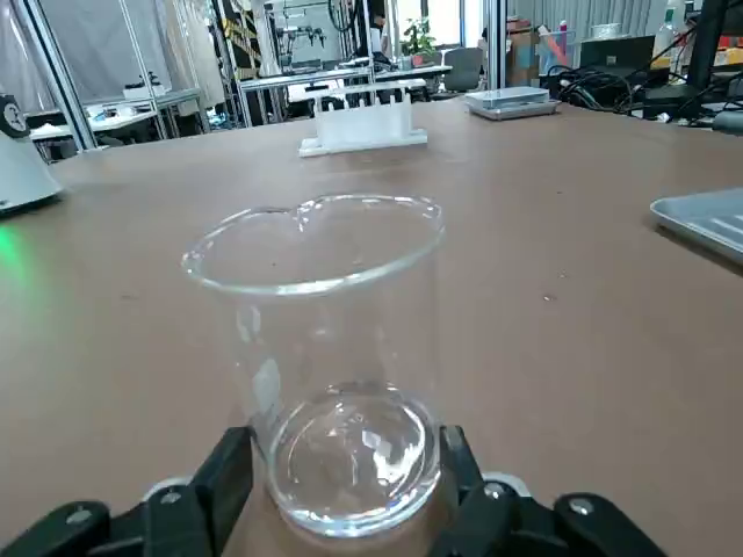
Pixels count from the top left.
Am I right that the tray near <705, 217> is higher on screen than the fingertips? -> yes
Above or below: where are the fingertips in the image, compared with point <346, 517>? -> above
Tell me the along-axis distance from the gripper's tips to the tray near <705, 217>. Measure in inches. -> 7.7 in
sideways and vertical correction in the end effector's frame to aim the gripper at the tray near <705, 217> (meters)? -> 0.261 m to the right, 0.081 m up
